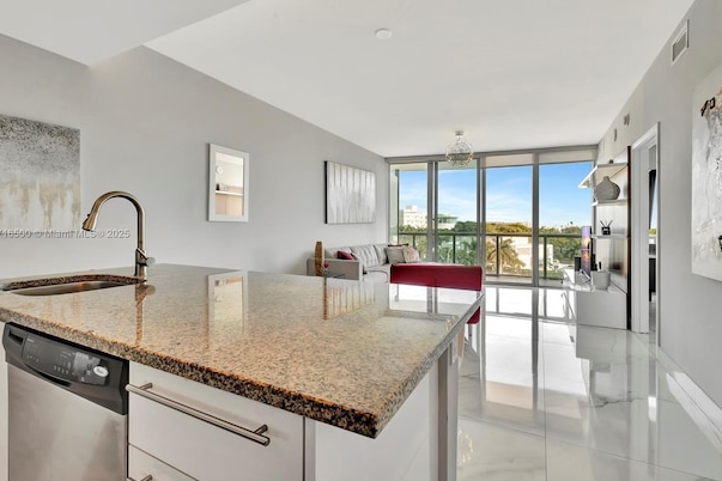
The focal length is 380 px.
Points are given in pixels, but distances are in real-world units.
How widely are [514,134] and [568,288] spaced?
8.09 feet

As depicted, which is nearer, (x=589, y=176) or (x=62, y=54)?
(x=62, y=54)

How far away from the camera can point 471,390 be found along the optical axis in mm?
2581

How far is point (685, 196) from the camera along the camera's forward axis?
265 centimetres

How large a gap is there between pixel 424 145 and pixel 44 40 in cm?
536

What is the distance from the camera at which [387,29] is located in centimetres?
276

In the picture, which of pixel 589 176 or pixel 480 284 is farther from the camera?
pixel 589 176

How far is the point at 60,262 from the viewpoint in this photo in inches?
103

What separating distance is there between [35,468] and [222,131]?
10.7ft

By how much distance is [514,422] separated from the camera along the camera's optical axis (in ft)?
7.14

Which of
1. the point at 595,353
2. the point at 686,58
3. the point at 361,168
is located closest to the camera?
the point at 686,58

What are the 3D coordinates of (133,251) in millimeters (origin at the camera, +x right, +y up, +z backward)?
(-1816, -90, -3036)

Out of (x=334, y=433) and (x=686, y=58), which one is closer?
(x=334, y=433)

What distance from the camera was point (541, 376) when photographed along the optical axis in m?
2.82

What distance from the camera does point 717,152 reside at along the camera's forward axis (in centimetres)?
209

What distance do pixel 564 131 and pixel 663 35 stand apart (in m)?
2.87

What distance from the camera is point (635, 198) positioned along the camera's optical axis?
397 centimetres

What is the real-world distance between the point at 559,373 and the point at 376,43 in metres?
2.89

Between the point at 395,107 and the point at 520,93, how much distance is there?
1389mm

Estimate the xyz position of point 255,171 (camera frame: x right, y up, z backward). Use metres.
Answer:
(-1.19, 0.78, -4.30)

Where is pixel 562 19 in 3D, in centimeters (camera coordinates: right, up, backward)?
(140, 154, -265)

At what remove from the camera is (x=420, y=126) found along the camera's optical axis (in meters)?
5.42

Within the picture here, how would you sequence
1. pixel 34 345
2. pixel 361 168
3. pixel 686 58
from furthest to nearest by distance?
pixel 361 168
pixel 686 58
pixel 34 345
